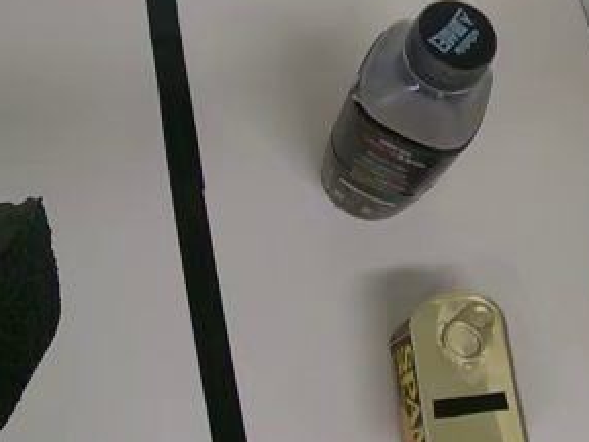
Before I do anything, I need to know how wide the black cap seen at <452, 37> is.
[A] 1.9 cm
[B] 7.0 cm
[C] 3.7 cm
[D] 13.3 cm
[C]
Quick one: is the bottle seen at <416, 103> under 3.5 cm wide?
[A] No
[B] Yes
[A]
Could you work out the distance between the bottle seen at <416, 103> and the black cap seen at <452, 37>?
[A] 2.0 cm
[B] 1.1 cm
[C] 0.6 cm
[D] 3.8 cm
[D]
